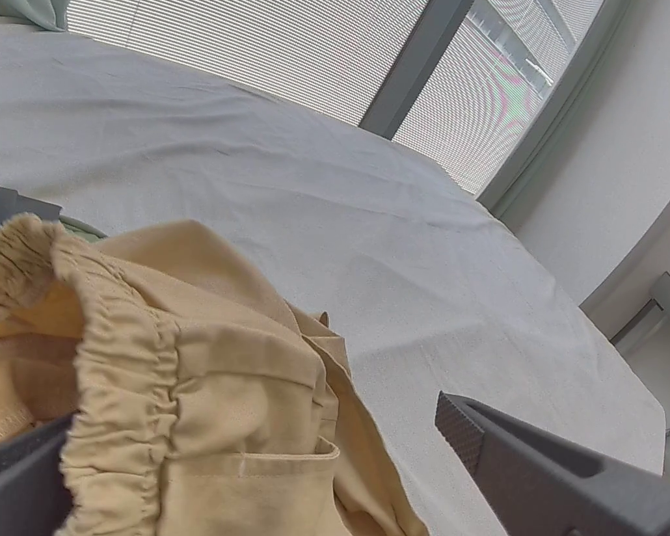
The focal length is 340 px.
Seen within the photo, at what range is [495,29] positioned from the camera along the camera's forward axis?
129.1cm

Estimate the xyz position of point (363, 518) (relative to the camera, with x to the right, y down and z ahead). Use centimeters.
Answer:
(2.3, 15.4, 18.5)

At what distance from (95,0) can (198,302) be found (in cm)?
109.9

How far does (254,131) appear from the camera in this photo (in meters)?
0.655

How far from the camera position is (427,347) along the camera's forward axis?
0.405 m

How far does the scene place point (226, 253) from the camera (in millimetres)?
197

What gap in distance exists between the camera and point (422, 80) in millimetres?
1300

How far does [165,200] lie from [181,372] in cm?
30.2

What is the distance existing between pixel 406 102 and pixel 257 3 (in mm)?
741

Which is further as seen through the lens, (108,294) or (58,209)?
(58,209)

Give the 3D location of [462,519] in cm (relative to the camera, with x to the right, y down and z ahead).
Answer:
(11.8, 21.6, 25.4)

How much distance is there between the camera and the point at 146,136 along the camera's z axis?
0.403 metres

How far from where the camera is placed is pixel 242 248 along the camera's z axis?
1.142ft

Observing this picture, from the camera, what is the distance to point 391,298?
0.442 metres

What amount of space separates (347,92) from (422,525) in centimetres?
146.4

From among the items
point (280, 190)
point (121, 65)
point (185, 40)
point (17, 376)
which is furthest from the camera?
point (185, 40)

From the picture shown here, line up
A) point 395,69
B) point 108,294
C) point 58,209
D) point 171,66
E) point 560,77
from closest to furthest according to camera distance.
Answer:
point 108,294 → point 58,209 → point 171,66 → point 395,69 → point 560,77

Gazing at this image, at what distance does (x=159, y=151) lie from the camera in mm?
391

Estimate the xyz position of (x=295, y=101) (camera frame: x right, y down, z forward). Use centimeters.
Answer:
(-14.1, -66.3, 124.1)

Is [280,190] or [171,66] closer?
[280,190]

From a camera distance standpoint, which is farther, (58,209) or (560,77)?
(560,77)

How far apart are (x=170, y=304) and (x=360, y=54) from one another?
1.437 m

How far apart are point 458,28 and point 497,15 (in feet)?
0.831
